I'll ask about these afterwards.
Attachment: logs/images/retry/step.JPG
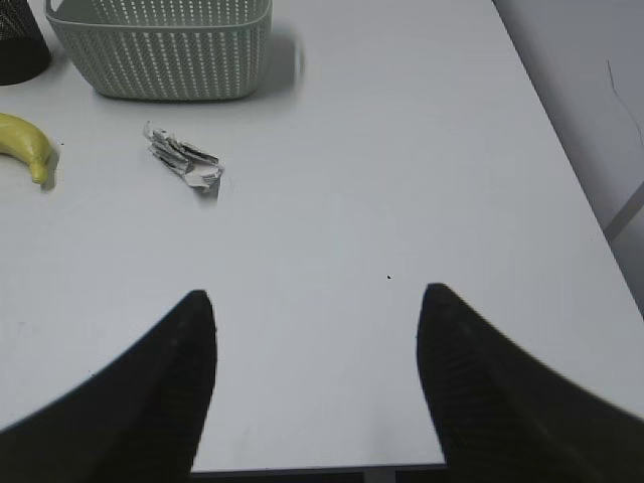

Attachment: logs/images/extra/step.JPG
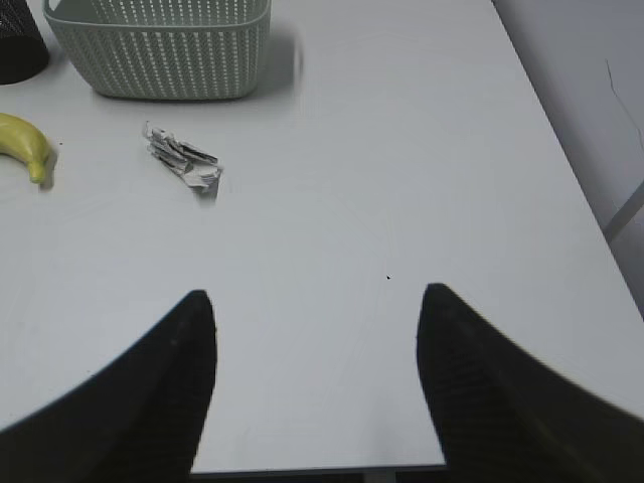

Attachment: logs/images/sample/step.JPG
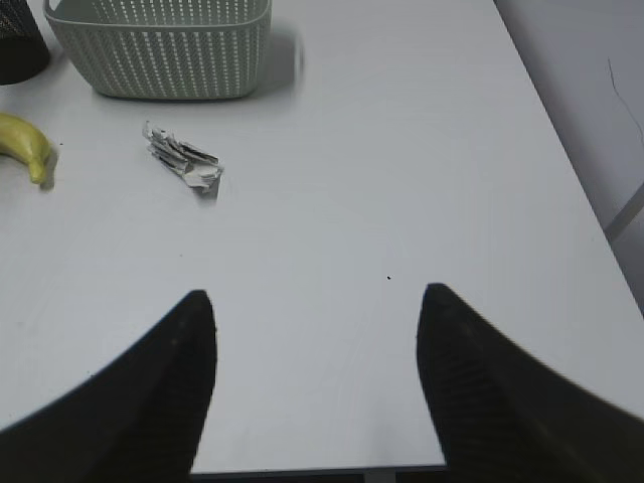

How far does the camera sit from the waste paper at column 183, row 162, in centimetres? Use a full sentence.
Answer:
Looking through the camera, the waste paper at column 183, row 162 is about 43.8cm away.
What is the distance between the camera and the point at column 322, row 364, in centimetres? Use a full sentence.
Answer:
The range from the camera to the point at column 322, row 364 is 33.8cm.
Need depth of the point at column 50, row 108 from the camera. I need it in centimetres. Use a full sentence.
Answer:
The estimated depth of the point at column 50, row 108 from the camera is 49.0cm.
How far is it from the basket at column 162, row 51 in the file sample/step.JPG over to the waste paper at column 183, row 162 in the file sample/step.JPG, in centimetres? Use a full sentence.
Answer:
A straight line from the basket at column 162, row 51 in the file sample/step.JPG to the waste paper at column 183, row 162 in the file sample/step.JPG would be 10.2cm long.
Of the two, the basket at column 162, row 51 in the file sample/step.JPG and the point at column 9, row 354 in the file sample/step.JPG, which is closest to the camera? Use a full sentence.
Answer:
For the basket at column 162, row 51 in the file sample/step.JPG versus the point at column 9, row 354 in the file sample/step.JPG, closer to the camera is the point at column 9, row 354 in the file sample/step.JPG.
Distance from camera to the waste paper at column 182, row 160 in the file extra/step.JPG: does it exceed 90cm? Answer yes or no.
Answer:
No.
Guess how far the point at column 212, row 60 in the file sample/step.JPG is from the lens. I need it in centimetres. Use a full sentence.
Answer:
Measured from the camera, the point at column 212, row 60 in the file sample/step.JPG is 45.4cm away.
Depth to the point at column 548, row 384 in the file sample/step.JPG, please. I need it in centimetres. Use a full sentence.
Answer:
Seen from the camera, the point at column 548, row 384 in the file sample/step.JPG lies at a depth of 7.8cm.
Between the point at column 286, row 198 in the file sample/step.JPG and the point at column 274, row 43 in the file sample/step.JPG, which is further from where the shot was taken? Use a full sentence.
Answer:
Checking the point at column 274, row 43 in the file sample/step.JPG against the point at column 286, row 198 in the file sample/step.JPG, the farther from the camera turns out to be the point at column 274, row 43 in the file sample/step.JPG.
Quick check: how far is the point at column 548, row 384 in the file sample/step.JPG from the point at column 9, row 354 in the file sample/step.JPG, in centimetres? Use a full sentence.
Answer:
The actual distance between the point at column 548, row 384 in the file sample/step.JPG and the point at column 9, row 354 in the file sample/step.JPG is close to 36.6cm.
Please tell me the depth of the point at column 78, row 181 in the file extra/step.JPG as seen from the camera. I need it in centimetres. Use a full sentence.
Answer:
The distance from the camera to the point at column 78, row 181 in the file extra/step.JPG is 43.3cm.
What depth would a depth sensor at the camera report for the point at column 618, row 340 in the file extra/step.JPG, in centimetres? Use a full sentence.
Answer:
In camera coordinates, the point at column 618, row 340 in the file extra/step.JPG has a depth of 35.6cm.
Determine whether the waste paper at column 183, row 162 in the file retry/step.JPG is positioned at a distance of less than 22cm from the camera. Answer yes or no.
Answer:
No.
